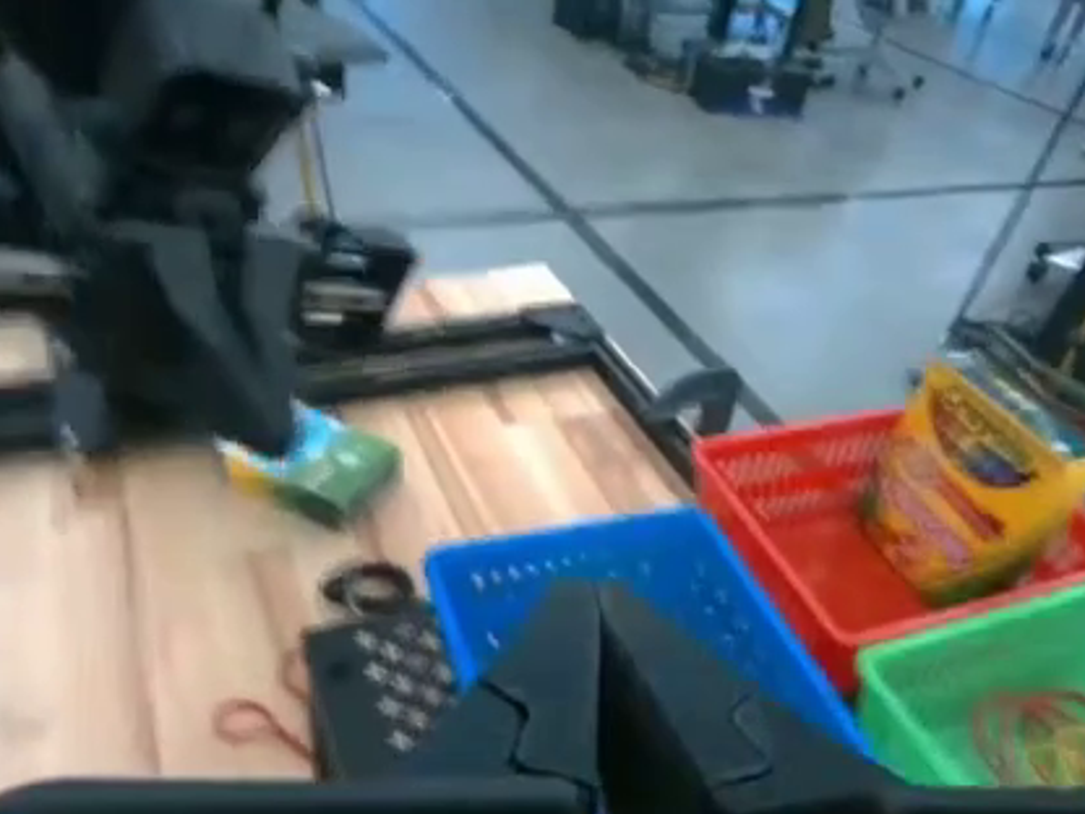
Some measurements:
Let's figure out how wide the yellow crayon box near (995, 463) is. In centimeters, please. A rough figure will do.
11 centimeters
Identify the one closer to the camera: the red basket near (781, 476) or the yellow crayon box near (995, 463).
the yellow crayon box
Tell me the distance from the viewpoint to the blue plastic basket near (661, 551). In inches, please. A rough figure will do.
13 inches
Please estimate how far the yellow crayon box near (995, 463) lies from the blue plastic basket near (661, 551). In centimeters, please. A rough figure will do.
14 centimeters
